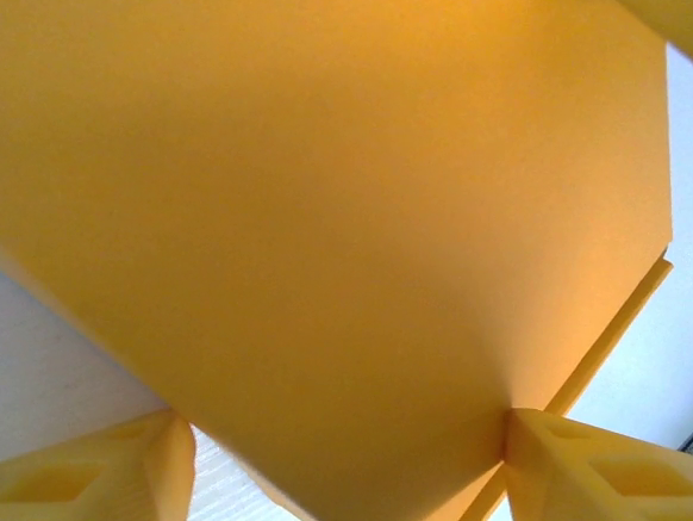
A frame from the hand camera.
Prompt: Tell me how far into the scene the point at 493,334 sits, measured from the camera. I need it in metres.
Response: I'd estimate 0.098 m.

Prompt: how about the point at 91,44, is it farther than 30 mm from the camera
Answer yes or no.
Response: Yes

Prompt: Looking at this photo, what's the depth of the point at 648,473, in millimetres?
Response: Approximately 73 mm.

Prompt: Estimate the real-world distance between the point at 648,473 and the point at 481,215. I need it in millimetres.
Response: 50 mm

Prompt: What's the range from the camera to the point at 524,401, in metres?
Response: Somewhere near 0.107 m.

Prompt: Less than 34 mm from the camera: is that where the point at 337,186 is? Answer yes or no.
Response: No

